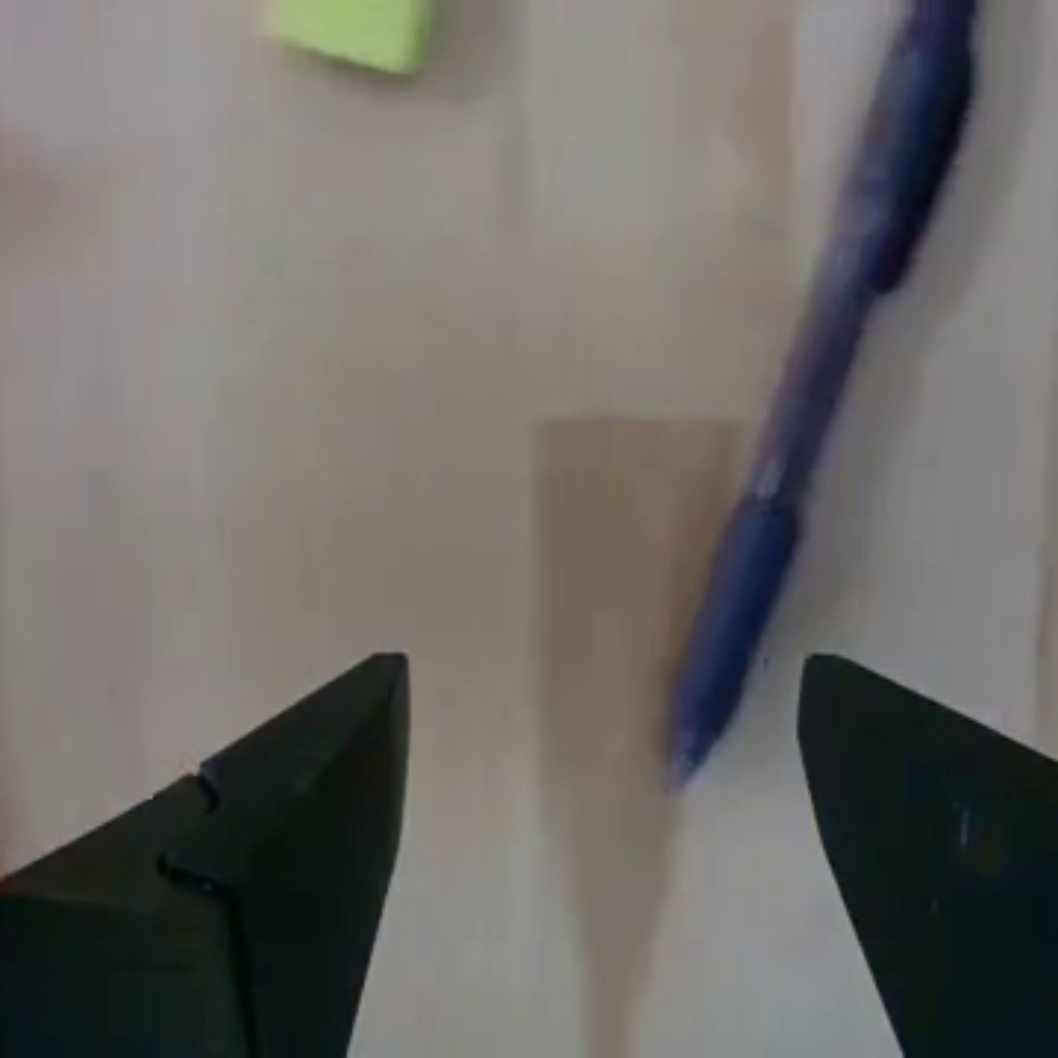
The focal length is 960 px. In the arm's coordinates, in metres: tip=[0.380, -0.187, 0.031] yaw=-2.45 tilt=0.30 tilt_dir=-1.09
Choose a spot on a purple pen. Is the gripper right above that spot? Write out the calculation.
Purple pen: at (809, 442)
Going straight down, the gripper lands at: (583, 640)
Gap right in the picture: about 0.035 m
Gap up in the picture: about 0.032 m
Picture right, in the arm's axes = (cos(yaw), sin(yaw)) = (cos(-2.45), sin(-2.45)) = (-0.770, -0.638)
Picture up, in the arm's axes = (-sin(yaw), cos(yaw)) = (0.638, -0.770)
Move = gap right * picture right + gap up * picture up = 0.035 * (-0.770, -0.638) + 0.032 * (0.638, -0.770) = (-0.007, -0.047) m
Goal = tip + move = (0.380, -0.187) + (-0.007, -0.047) = (0.373, -0.234) m
Distance to move = sqrt((-0.007)^2 + (-0.047)^2) = 0.048 m
Lined up (within 0.02 m)? 0.048 >= 0.02, so no
